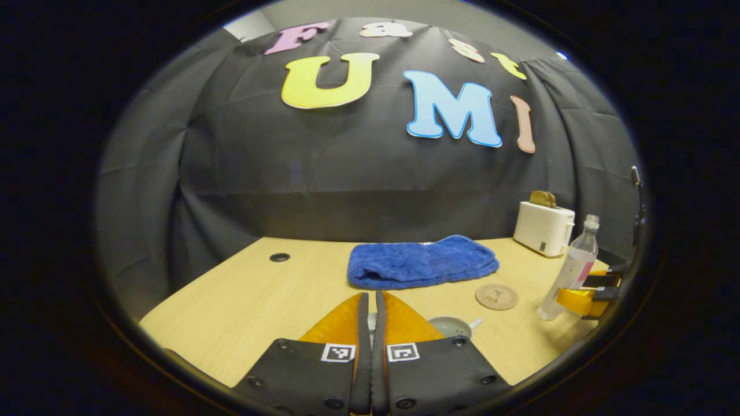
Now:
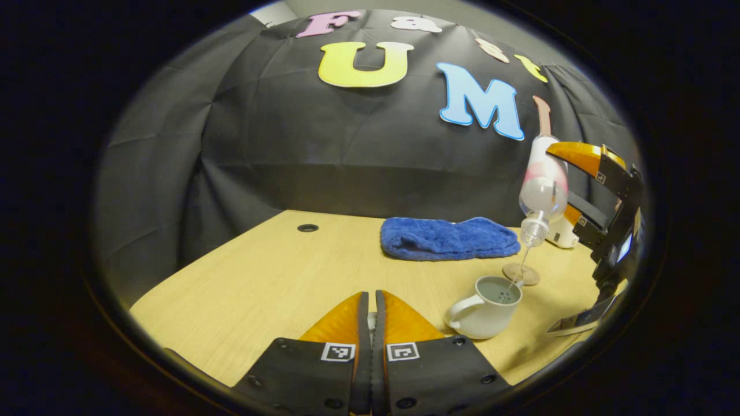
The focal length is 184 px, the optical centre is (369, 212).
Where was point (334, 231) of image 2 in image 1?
[305, 260]
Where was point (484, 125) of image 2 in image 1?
[457, 135]
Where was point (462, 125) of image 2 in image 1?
[432, 138]
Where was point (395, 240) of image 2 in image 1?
[357, 272]
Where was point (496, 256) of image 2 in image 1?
[471, 278]
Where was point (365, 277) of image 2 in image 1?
[326, 310]
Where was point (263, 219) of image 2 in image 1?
[241, 247]
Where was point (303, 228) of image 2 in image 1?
[276, 257]
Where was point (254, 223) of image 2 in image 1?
[233, 251]
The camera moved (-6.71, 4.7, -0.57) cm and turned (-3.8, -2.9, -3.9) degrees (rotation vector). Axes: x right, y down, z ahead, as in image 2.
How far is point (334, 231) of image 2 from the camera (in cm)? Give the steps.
Same point in image 1: (305, 260)
Lens distortion: too large to triangulate
Depth by eye ~ 49.5 cm
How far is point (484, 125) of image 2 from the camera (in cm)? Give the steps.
Same point in image 1: (457, 135)
Lens distortion: too large to triangulate
Depth by eye ~ 51.4 cm
